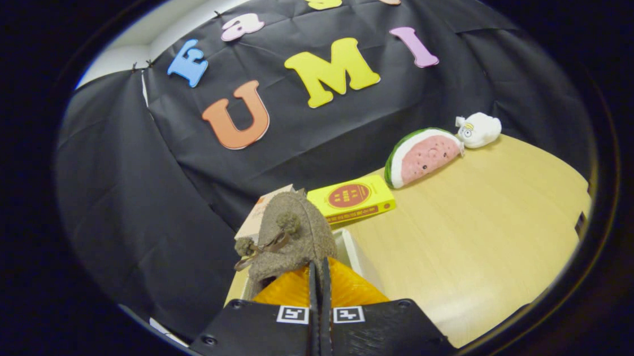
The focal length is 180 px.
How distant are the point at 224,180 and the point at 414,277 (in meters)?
0.918

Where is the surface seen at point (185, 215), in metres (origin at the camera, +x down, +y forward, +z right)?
(0.222, 0.743, -0.692)

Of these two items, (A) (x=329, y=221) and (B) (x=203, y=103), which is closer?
(A) (x=329, y=221)

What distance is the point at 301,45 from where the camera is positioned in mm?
609

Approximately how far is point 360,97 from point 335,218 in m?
0.596

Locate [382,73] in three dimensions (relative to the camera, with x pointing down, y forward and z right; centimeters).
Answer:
(-55.1, 65.6, 28.9)

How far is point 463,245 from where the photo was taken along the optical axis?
10.20 inches

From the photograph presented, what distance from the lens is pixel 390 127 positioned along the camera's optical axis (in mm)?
756

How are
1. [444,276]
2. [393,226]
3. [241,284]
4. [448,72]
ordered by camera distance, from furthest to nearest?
[448,72] > [241,284] > [393,226] > [444,276]

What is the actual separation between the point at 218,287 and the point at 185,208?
20.93 inches

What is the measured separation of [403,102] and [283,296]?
889 millimetres

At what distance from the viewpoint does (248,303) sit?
0.064m

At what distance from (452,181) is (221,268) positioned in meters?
1.166

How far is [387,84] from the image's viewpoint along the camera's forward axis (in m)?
0.676

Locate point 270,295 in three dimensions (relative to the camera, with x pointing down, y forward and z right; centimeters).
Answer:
(7.9, 8.3, -2.8)

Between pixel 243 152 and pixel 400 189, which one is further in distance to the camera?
pixel 243 152

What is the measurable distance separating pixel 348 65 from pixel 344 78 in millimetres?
83

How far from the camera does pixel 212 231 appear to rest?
2.777ft

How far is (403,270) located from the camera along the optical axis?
11.78 inches

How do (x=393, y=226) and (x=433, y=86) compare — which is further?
(x=433, y=86)

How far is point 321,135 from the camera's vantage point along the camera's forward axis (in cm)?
78.5

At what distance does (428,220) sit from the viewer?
38.1 cm

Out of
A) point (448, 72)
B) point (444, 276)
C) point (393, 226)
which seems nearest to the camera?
point (444, 276)
